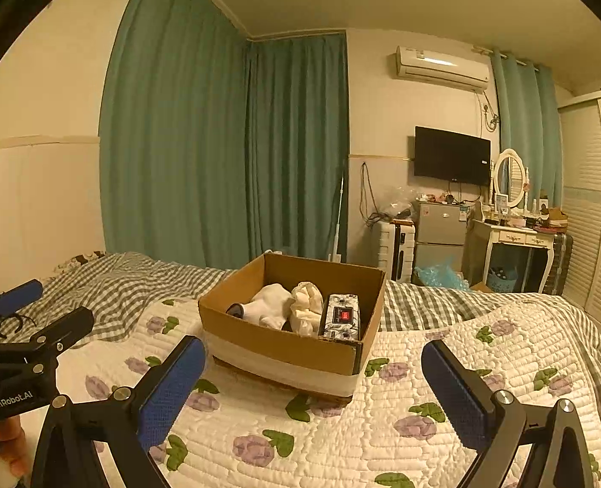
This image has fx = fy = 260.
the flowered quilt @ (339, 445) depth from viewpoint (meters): 0.21
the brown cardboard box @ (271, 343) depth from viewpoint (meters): 0.27
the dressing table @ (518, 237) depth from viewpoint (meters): 1.50
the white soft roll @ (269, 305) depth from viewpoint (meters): 0.40
